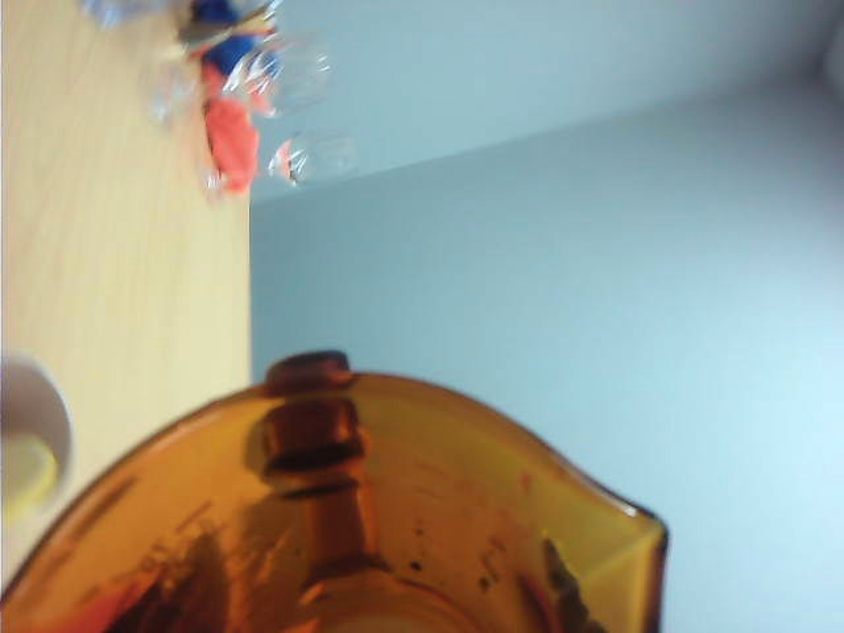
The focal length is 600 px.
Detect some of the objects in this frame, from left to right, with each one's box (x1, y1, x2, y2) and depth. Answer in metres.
1. yellow lemon: [0, 434, 58, 522]; 0.261 m
2. clear drinking glass: [141, 58, 200, 125]; 0.756 m
3. red cloth: [206, 98, 258, 193]; 0.869 m
4. clear drinking glass: [223, 36, 331, 117]; 0.745 m
5. clear drinking glass: [268, 132, 357, 186]; 0.819 m

